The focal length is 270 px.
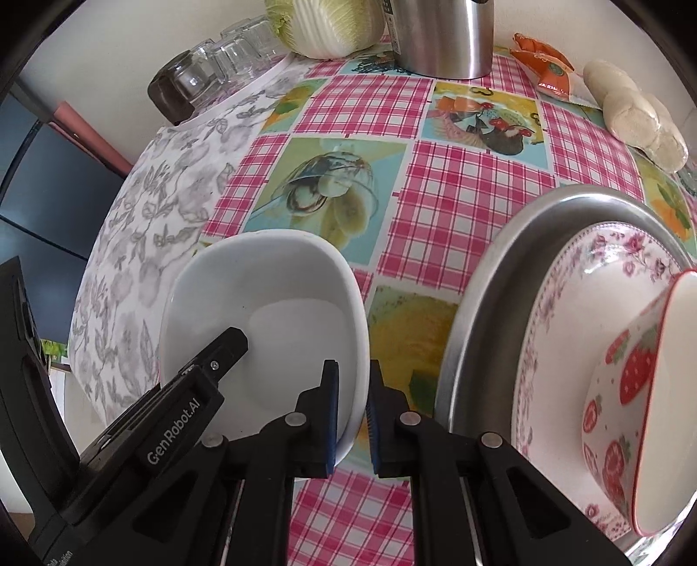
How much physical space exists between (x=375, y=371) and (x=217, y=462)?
0.071 meters

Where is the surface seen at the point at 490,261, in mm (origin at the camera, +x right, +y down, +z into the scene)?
(60, -16, 99)

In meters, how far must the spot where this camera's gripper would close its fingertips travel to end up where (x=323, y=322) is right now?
0.034

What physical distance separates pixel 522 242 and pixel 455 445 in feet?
0.292

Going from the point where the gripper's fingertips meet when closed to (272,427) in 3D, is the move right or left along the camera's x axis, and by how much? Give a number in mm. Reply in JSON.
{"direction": "left", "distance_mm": 24}

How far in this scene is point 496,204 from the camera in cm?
16.2

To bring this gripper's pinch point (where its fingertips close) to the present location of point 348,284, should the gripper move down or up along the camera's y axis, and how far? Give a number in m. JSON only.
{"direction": "up", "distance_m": 0.042}

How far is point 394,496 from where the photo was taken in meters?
0.131

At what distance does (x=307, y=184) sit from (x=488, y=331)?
0.177 metres

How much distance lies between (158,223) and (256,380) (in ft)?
0.791

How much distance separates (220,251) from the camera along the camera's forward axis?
0.128 m

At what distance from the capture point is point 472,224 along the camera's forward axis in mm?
163

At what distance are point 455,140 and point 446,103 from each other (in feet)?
0.198

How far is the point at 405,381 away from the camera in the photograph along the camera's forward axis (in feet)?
0.492

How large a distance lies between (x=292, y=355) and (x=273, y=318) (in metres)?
0.026

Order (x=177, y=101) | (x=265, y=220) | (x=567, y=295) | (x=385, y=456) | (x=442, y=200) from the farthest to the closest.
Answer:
1. (x=177, y=101)
2. (x=265, y=220)
3. (x=442, y=200)
4. (x=567, y=295)
5. (x=385, y=456)

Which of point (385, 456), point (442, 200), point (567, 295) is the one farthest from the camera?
point (442, 200)

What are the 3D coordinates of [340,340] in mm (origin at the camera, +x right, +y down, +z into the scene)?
(-4, 22, 141)

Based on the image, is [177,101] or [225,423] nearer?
[225,423]

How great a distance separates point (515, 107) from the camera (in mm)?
177

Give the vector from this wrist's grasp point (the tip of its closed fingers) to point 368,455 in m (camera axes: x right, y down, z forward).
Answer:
(0.012, 0.058, 0.013)

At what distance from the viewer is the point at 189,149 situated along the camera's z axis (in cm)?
28.2

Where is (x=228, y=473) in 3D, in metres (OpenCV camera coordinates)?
(-0.035, 0.051, 0.060)

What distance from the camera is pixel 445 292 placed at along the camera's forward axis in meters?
0.157

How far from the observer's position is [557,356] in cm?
10.5

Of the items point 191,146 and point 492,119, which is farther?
point 191,146

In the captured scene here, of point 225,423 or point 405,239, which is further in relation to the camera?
point 405,239
